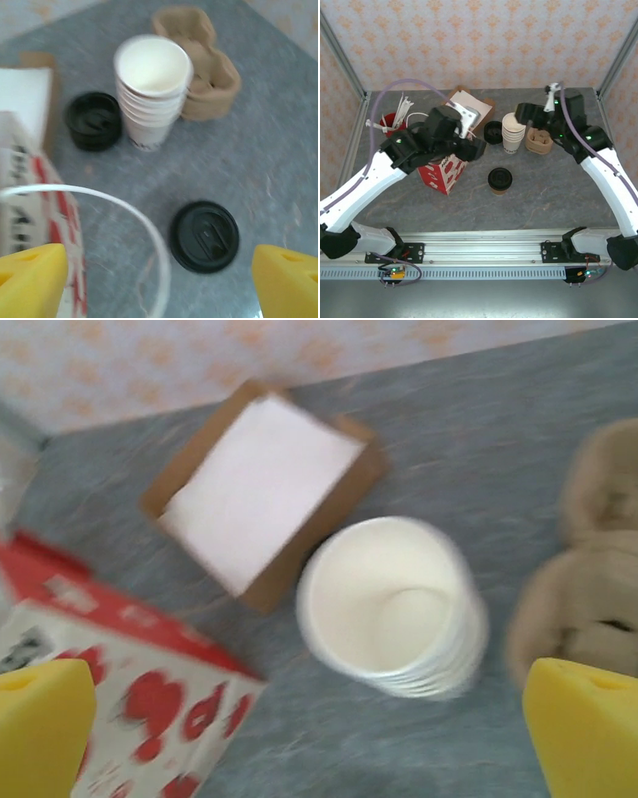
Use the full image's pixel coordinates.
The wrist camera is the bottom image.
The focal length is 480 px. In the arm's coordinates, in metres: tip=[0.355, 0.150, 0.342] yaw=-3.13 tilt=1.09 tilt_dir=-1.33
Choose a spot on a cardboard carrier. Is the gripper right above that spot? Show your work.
Cardboard carrier: pixel (620, 566)
Going straight down, the gripper lands at: (489, 777)
Offset right in the image ≈ 0.109 m
Offset up in the image ≈ 0.105 m
Image right, in the arm's axes = (cos(yaw), sin(yaw)) = (cos(-3.13), sin(-3.13)) = (-1.000, -0.012)
Image up, in the arm's axes = (-sin(yaw), cos(yaw)) = (0.012, -1.000)
Move = offset right · image right + offset up · image up = 0.109 · (-1.000, -0.012) + 0.105 · (0.012, -1.000) = (-0.108, -0.106) m
New position = tip + move = (0.355, 0.150) + (-0.108, -0.106) = (0.247, 0.044) m
Length of the move = √((-0.108)² + (-0.106)²) = 0.151 m
Lined up (within 0.02 m)? 0.151 ≥ 0.02, so no
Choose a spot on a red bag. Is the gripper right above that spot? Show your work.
Red bag: pixel (119, 688)
Going straight down, the gripper lands at: (489, 777)
Offset right in the image ≈ -0.202 m
Offset up in the image ≈ 0.047 m
Image right, in the arm's axes = (cos(yaw), sin(yaw)) = (cos(-3.13), sin(-3.13)) = (-1.000, -0.012)
Image up, in the arm's axes = (-sin(yaw), cos(yaw)) = (0.012, -1.000)
Move = offset right · image right + offset up · image up = -0.202 · (-1.000, -0.012) + 0.047 · (0.012, -1.000) = (0.203, -0.045) m
New position = tip + move = (0.355, 0.150) + (0.203, -0.045) = (0.558, 0.105) m
Length of the move = √(0.203² + (-0.045)²) = 0.208 m
Lined up (within 0.02 m)? 0.208 ≥ 0.02, so no
